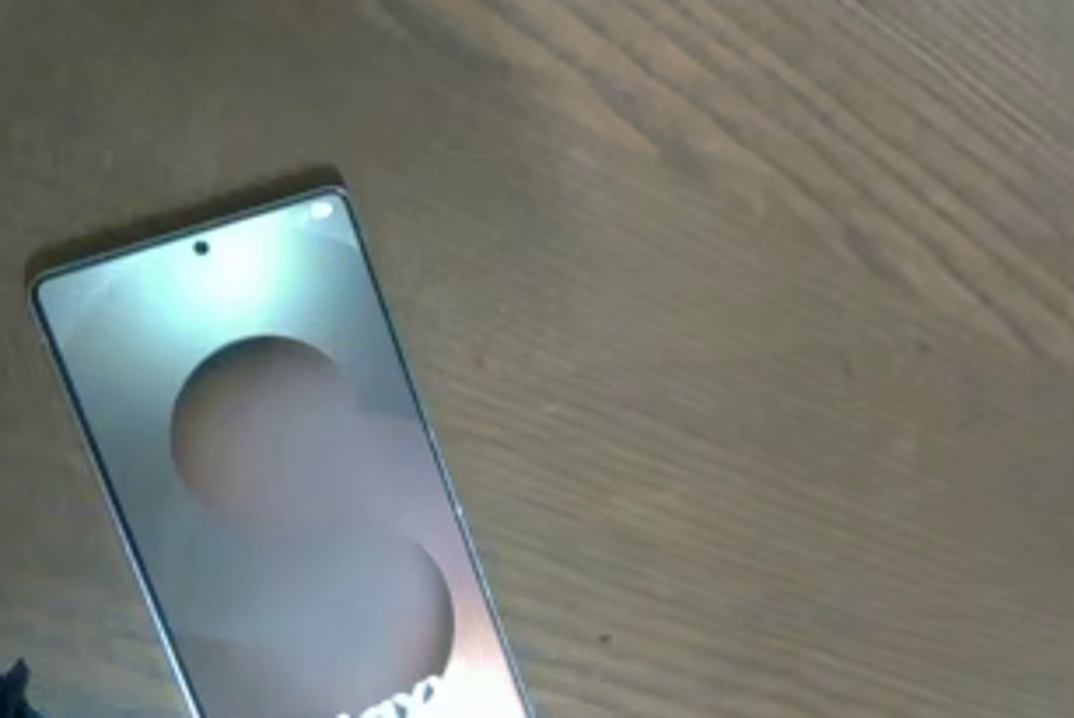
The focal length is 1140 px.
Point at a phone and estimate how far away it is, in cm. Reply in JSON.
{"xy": [218, 330], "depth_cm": 26.9}
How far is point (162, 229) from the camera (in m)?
0.271
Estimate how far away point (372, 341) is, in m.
0.289
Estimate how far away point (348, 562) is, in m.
0.284
